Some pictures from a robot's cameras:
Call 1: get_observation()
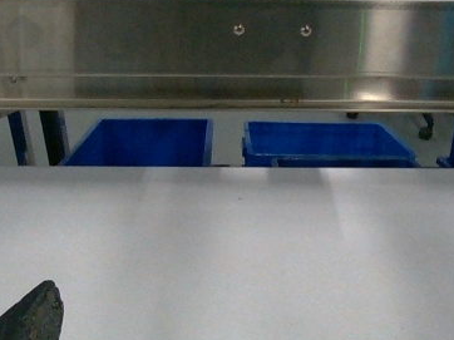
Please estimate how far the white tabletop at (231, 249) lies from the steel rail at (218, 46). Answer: 0.172 m.
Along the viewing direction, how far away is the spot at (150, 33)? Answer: 0.425 m.
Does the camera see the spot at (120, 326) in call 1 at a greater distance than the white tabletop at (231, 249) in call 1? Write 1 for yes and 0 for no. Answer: 0
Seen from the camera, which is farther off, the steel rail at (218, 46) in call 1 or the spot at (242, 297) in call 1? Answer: The steel rail at (218, 46) in call 1.
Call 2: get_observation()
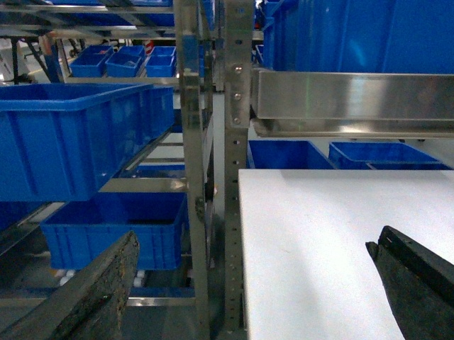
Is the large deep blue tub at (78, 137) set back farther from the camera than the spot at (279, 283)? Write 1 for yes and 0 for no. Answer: 1
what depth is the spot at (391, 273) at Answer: 0.095 m.
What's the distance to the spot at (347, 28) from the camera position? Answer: 0.414 m.
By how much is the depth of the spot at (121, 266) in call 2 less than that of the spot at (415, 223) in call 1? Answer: 0.375 m.
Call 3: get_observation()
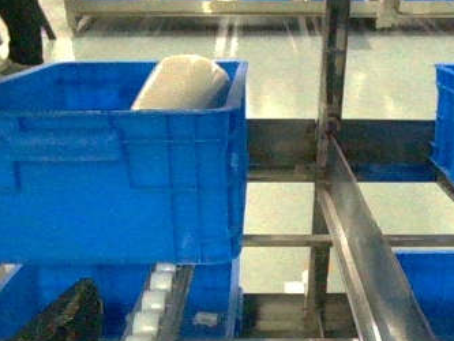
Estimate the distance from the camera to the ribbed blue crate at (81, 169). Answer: 0.533 m.
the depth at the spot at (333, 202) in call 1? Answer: 0.488 m.
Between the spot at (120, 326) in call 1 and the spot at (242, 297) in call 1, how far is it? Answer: 0.091 m.
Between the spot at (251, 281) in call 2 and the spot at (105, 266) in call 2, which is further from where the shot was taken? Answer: The spot at (251, 281) in call 2.
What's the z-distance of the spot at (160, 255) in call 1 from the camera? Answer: 0.416 m.
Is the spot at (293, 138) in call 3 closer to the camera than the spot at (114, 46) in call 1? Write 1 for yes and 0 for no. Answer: 0
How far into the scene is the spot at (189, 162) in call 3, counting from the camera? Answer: 0.522 m.
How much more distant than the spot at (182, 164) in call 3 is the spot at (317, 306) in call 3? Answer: 0.626 m.
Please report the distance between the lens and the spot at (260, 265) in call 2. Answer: 0.351 m.
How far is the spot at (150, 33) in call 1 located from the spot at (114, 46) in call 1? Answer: 0.033 m.
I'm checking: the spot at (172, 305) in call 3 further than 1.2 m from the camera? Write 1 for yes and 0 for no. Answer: 0
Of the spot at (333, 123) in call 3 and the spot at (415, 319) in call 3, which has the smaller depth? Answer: The spot at (415, 319) in call 3.
